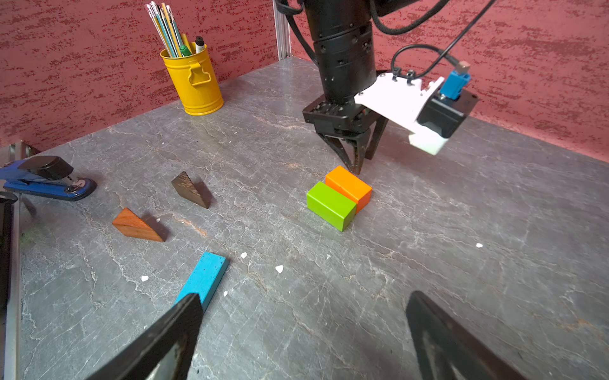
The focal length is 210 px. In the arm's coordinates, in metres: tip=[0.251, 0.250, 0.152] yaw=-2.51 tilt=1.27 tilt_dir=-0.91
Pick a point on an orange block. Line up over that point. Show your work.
Orange block: pixel (341, 180)
Spot straight below the gripper: (312, 366)
Error right in the image ≈ 0.046 m
Error up in the image ≈ 0.187 m
Image right, in the arm's axes = (cos(yaw), sin(yaw)) = (cos(-2.51), sin(-2.51)) = (-0.807, -0.590)
Image up, in the arm's axes = (-sin(yaw), cos(yaw)) = (0.590, -0.807)
Move = error right × image right + error up × image up = 0.046 × (-0.807, -0.590) + 0.187 × (0.590, -0.807) = (0.073, -0.178) m
New position = tip + move = (0.251, 0.250) + (0.073, -0.178) = (0.324, 0.072) m
Length of the move = √(0.073² + (-0.178)²) = 0.192 m
Lined up already (within 0.02 m)? 0.192 ≥ 0.02, so no
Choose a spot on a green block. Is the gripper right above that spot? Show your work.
Green block: pixel (328, 203)
Spot straight below the gripper: (312, 366)
Error right in the image ≈ 0.025 m
Error up in the image ≈ 0.149 m
Image right, in the arm's axes = (cos(yaw), sin(yaw)) = (cos(-2.51), sin(-2.51)) = (-0.807, -0.590)
Image up, in the arm's axes = (-sin(yaw), cos(yaw)) = (0.590, -0.807)
Move = error right × image right + error up × image up = 0.025 × (-0.807, -0.590) + 0.149 × (0.590, -0.807) = (0.068, -0.135) m
New position = tip + move = (0.251, 0.250) + (0.068, -0.135) = (0.319, 0.115) m
Length of the move = √(0.068² + (-0.135)²) = 0.151 m
Lined up (within 0.02 m)? 0.151 ≥ 0.02, so no
